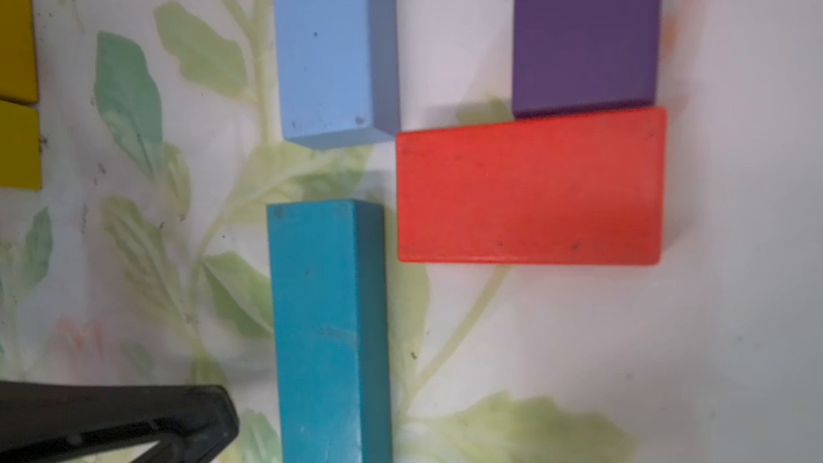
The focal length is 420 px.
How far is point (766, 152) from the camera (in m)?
0.09
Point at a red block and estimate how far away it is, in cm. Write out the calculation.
Location: (546, 190)
Opposite edges: (397, 186), (663, 186)
Size in pixels = 663 − 397 = 266 px
Real size ≈ 5.9 cm
Depth = focal length × real size ÷ size in pixels = 420 × 5.9 ÷ 266 = 9.3 cm
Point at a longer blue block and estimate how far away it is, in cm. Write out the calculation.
Location: (323, 236)
Opposite edges: (277, 376), (388, 372)
Size in pixels = √((388 − 277)² + (376 − 372)²) = 111 px
Real size ≈ 3.2 cm
Depth = focal length × real size ÷ size in pixels = 420 × 3.2 ÷ 111 = 12.1 cm
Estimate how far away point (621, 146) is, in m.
0.08
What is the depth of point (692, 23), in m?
0.09
